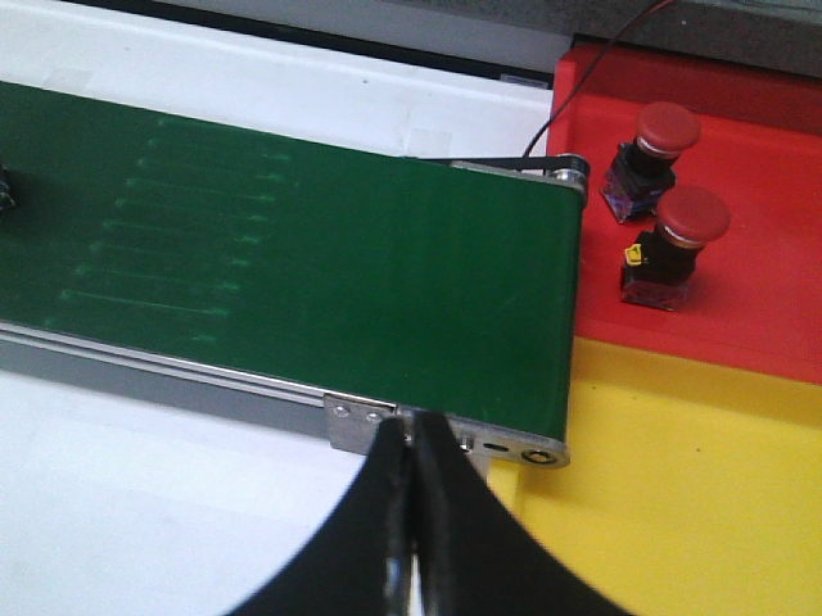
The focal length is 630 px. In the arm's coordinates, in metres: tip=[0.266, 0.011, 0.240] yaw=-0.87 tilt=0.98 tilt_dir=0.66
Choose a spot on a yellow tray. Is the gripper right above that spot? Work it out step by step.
Yellow tray: at (683, 507)
Going straight down, the gripper lands: below the picture
Gap right in the picture ≈ 0.151 m
Gap up in the picture ≈ 0.058 m
Picture right, in the arm's axes = (cos(yaw), sin(yaw)) = (cos(-0.87), sin(-0.87)) = (0.645, -0.764)
Picture up, in the arm's axes = (-sin(yaw), cos(yaw)) = (0.764, 0.645)
Move = gap right × picture right + gap up × picture up = 0.151 × (0.645, -0.764) + 0.058 × (0.764, 0.645) = (0.142, -0.078) m
Target = tip + move = (0.266, 0.011) + (0.142, -0.078) = (0.408, -0.067) m
Distance to move = √(0.142² + (-0.078)²) = 0.162 m
Lined up (within 0.02 m)? 0.162 ≥ 0.02, so no
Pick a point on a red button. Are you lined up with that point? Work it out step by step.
Red button: at (698, 217)
Going straight down, the gripper lands: below the picture
Gap right in the picture ≈ 0.160 m
Gap up in the picture ≈ 0.187 m
Picture right, in the arm's axes = (cos(yaw), sin(yaw)) = (cos(-0.87), sin(-0.87)) = (0.645, -0.764)
Picture up, in the arm's axes = (-sin(yaw), cos(yaw)) = (0.764, 0.645)
Move = gap right × picture right + gap up × picture up = 0.160 × (0.645, -0.764) + 0.187 × (0.764, 0.645) = (0.246, -0.002) m
Target = tip + move = (0.266, 0.011) + (0.246, -0.002) = (0.512, 0.009) m
Distance to move = √(0.246² + (-0.002)²) = 0.246 m
Lined up (within 0.02 m)? 0.246 ≥ 0.02, so no
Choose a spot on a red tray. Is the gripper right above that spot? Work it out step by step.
Red tray: at (752, 313)
Going straight down, the gripper lands: below the picture
Gap right in the picture ≈ 0.224 m
Gap up in the picture ≈ 0.177 m
Picture right, in the arm's axes = (cos(yaw), sin(yaw)) = (cos(-0.87), sin(-0.87)) = (0.645, -0.764)
Picture up, in the arm's axes = (-sin(yaw), cos(yaw)) = (0.764, 0.645)
Move = gap right × picture right + gap up × picture up = 0.224 × (0.645, -0.764) + 0.177 × (0.764, 0.645) = (0.280, -0.057) m
Target = tip + move = (0.266, 0.011) + (0.280, -0.057) = (0.546, -0.046) m
Distance to move = √(0.280² + (-0.057)²) = 0.286 m
Lined up (within 0.02 m)? 0.286 ≥ 0.02, so no
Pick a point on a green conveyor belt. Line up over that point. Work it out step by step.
Green conveyor belt: at (335, 268)
Going straight down, the gripper lands: below the picture
Gap right in the picture ≈ -0.032 m
Gap up in the picture ≈ 0.157 m
Picture right, in the arm's axes = (cos(yaw), sin(yaw)) = (cos(-0.87), sin(-0.87)) = (0.645, -0.764)
Picture up, in the arm's axes = (-sin(yaw), cos(yaw)) = (0.764, 0.645)
Move = gap right × picture right + gap up × picture up = -0.032 × (0.645, -0.764) + 0.157 × (0.764, 0.645) = (0.099, 0.126) m
Target = tip + move = (0.266, 0.011) + (0.099, 0.126) = (0.365, 0.137) m
Distance to move = √(0.099² + 0.126²) = 0.160 m
Already lined up (within 0.02 m)? 0.160 ≥ 0.02, so no
